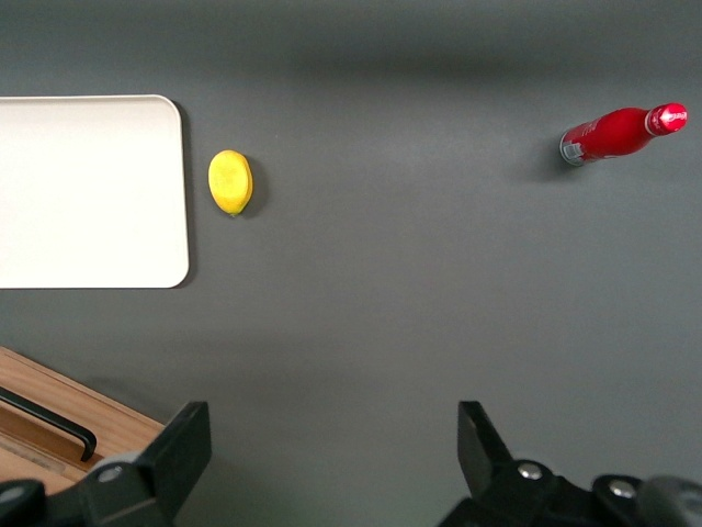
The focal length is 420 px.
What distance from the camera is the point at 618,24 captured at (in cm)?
56.6

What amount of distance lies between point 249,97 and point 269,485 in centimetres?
58.2

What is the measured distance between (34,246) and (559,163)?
76.4cm

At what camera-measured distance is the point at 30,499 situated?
9.2cm

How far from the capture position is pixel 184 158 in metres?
0.595

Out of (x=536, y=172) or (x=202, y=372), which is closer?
(x=536, y=172)

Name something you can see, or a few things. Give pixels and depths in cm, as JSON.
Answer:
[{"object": "black handle", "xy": [48, 417], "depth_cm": 51.1}, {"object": "cabinet", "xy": [111, 417], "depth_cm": 60.7}]

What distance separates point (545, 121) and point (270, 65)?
388 mm

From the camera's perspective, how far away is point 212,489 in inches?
25.86

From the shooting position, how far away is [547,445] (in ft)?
2.099

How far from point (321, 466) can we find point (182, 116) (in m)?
0.555

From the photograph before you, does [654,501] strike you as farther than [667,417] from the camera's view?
No

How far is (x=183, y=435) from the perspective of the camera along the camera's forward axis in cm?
12.1

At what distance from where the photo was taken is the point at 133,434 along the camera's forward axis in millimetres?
600

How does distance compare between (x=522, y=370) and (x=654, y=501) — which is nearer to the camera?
(x=654, y=501)

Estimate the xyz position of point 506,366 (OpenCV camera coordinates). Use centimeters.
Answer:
(22.3, 15.1, 62.5)

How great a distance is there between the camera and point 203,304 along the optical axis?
2.037 feet

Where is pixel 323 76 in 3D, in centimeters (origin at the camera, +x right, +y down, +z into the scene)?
(-4.5, -25.8, 57.9)
